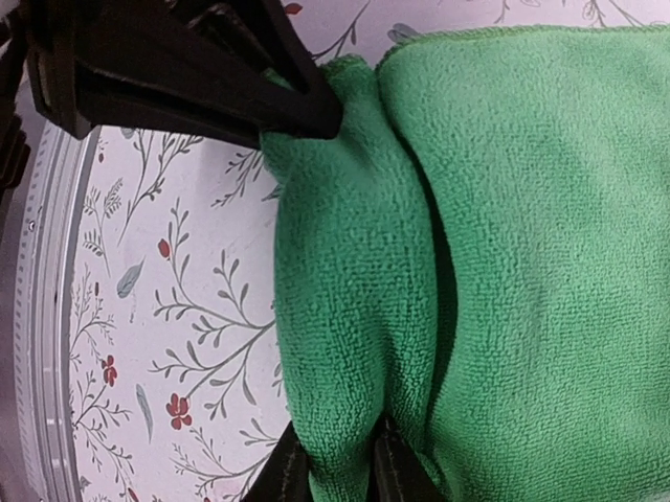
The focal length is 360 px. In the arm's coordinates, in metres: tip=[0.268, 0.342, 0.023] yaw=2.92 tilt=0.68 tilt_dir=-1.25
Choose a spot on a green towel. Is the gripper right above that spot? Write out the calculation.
Green towel: pixel (473, 245)
Going straight down, the gripper lands at: (341, 431)
Offset right in the picture ~ 0.038 m
Offset up in the picture ~ 0.052 m
Picture right, in the arm's axes = (cos(yaw), sin(yaw)) = (cos(2.92), sin(2.92)) = (-0.976, 0.220)
Picture up, in the arm's axes = (-sin(yaw), cos(yaw)) = (-0.220, -0.976)
Move = offset right * picture right + offset up * picture up = 0.038 * (-0.976, 0.220) + 0.052 * (-0.220, -0.976) = (-0.049, -0.042) m
Goal = tip + move = (0.268, 0.342) + (-0.049, -0.042) = (0.219, 0.300) m
Length of the move = sqrt((-0.049)**2 + (-0.042)**2) = 0.065 m
Lined up (within 0.02 m)? 0.065 >= 0.02, so no
